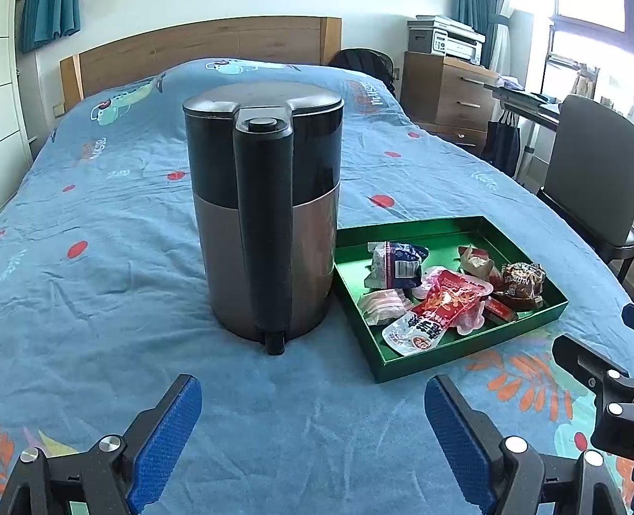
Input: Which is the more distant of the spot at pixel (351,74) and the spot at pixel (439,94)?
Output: Measured from the camera, the farther of the spot at pixel (351,74) and the spot at pixel (439,94) is the spot at pixel (439,94).
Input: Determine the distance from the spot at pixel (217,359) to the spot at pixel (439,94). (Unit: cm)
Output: A straight line from the spot at pixel (217,359) to the spot at pixel (439,94) would be 177.9 cm long.
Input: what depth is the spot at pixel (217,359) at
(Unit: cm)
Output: Seen from the camera, the spot at pixel (217,359) lies at a depth of 28.8 cm.
